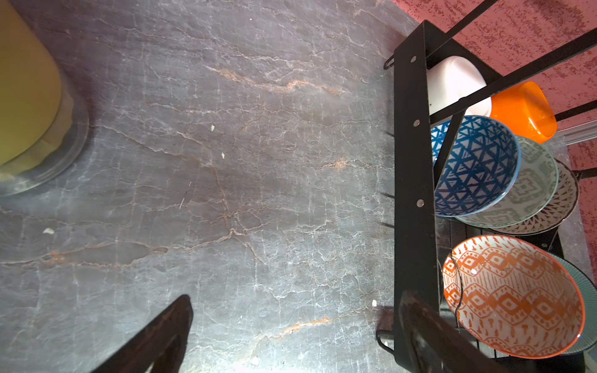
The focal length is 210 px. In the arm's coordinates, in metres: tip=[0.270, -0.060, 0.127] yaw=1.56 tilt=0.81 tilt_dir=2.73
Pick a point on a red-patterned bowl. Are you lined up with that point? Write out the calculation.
Red-patterned bowl: at (521, 310)
Going straight down, the gripper lands at: (246, 275)
Offset right in the picture ≈ 0.303 m
Offset up in the picture ≈ -0.042 m
Picture right, in the arm's axes = (cos(yaw), sin(yaw)) = (cos(1.56), sin(1.56)) = (0.011, 1.000)
Picture up, in the arm's axes = (-sin(yaw), cos(yaw)) = (-1.000, 0.011)
Move = offset right × picture right + offset up × picture up = 0.303 × (0.011, 1.000) + (-0.042) × (-1.000, 0.011) = (0.045, 0.303) m
Goal = tip + move = (0.270, -0.060) + (0.045, 0.303) = (0.315, 0.243) m
Distance to move = √(0.045² + 0.303²) = 0.306 m
Lined up (within 0.02 m)? 0.306 ≥ 0.02, so no
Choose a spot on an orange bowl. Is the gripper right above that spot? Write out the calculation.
Orange bowl: at (521, 108)
Going straight down, the gripper lands at: (246, 275)
Offset right in the picture ≈ 0.347 m
Offset up in the picture ≈ 0.197 m
Picture right, in the arm's axes = (cos(yaw), sin(yaw)) = (cos(1.56), sin(1.56)) = (0.011, 1.000)
Picture up, in the arm's axes = (-sin(yaw), cos(yaw)) = (-1.000, 0.011)
Move = offset right × picture right + offset up × picture up = 0.347 × (0.011, 1.000) + 0.197 × (-1.000, 0.011) = (-0.193, 0.349) m
Goal = tip + move = (0.270, -0.060) + (-0.193, 0.349) = (0.077, 0.289) m
Distance to move = √((-0.193)² + 0.349²) = 0.399 m
Lined up (within 0.02 m)? 0.399 ≥ 0.02, so no
